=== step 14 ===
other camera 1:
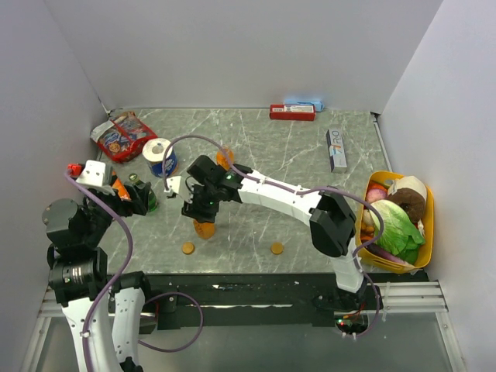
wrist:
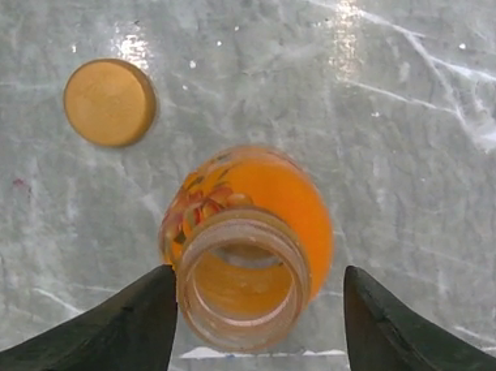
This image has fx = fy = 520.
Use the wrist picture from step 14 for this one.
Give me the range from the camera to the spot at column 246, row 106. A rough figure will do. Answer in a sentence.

Seen from the camera, the spot at column 246, row 106 lies at a depth of 0.25 m.

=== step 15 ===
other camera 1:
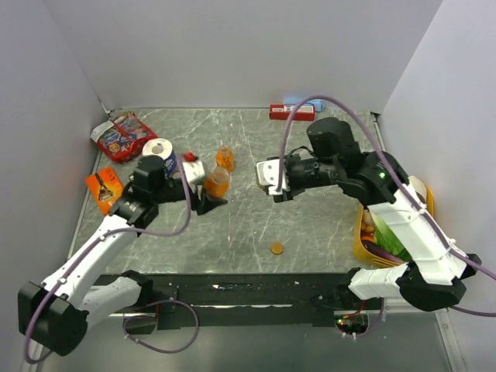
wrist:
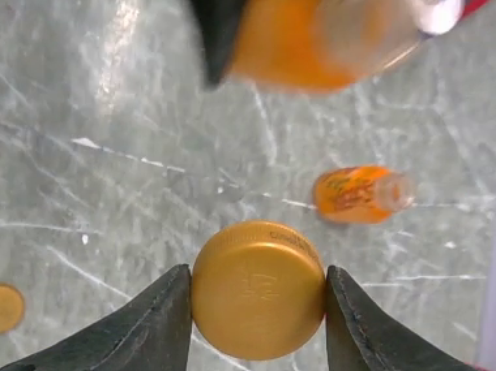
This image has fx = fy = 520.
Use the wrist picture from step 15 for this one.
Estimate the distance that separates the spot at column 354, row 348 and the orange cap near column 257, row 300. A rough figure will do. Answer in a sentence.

A straight line from the spot at column 354, row 348 to the orange cap near column 257, row 300 would be 0.06 m long.

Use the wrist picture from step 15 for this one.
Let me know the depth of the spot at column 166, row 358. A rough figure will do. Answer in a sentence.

Seen from the camera, the spot at column 166, row 358 lies at a depth of 0.11 m.

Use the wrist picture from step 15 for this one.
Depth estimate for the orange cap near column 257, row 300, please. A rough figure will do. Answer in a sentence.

Relative to the camera, the orange cap near column 257, row 300 sits at a depth of 0.14 m.

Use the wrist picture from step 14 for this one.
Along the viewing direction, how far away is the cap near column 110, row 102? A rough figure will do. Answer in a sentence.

The distance from the camera to the cap near column 110, row 102 comes out to 0.24 m.

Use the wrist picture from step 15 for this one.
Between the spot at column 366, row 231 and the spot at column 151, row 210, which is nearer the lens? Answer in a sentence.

In the comparison between the spot at column 151, row 210 and the spot at column 366, row 231, the closer to the camera is the spot at column 151, row 210.

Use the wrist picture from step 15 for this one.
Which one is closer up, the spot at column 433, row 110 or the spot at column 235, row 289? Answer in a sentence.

Of the spot at column 433, row 110 and the spot at column 235, row 289, the one in front from the camera's view is the spot at column 235, row 289.

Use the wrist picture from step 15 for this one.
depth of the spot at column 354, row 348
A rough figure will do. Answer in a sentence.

The camera is separated from the spot at column 354, row 348 by 0.09 m.

